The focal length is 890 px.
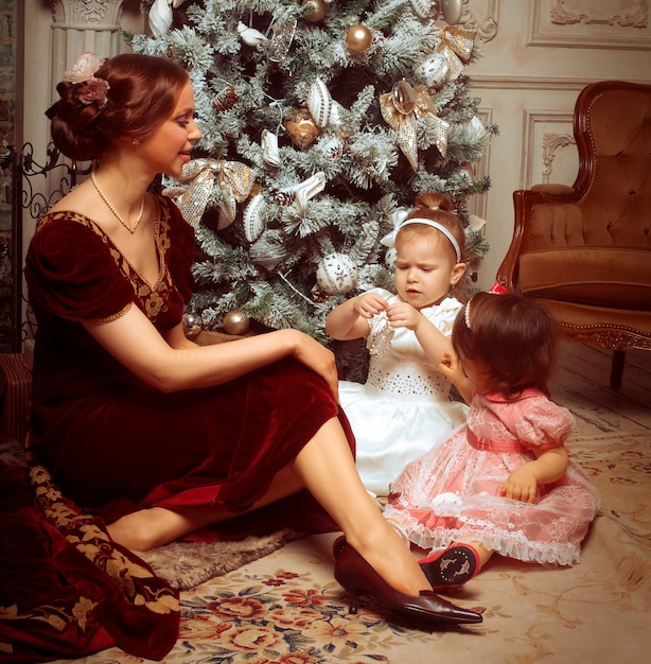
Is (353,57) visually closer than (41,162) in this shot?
Yes

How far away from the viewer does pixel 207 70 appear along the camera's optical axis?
2.93 m

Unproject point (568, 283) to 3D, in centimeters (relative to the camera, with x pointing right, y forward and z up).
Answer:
(92, 337, 18)

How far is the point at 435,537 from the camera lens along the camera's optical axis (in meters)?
1.94

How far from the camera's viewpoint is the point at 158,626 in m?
1.53

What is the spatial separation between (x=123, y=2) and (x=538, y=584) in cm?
255

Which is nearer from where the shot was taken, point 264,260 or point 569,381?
point 264,260

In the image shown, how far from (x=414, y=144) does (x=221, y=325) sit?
889mm

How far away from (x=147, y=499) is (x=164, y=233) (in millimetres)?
587

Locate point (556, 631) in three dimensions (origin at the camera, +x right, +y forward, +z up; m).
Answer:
(0.43, 1.64, -0.55)

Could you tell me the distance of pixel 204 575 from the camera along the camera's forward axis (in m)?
1.79

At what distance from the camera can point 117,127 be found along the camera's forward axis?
1.75 meters

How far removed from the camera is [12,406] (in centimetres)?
259

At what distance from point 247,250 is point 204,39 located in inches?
27.8

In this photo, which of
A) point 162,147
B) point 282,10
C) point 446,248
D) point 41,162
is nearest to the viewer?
point 162,147

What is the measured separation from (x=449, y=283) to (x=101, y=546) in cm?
118

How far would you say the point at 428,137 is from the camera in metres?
2.94

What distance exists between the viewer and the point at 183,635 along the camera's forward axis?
5.14 feet

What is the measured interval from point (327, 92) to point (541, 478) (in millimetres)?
1434

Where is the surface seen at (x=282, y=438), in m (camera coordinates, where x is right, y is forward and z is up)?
(-0.08, 1.74, -0.21)

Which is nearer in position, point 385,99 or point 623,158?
point 385,99

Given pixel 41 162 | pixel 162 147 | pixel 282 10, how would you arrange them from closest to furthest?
1. pixel 162 147
2. pixel 282 10
3. pixel 41 162

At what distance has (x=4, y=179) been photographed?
324cm
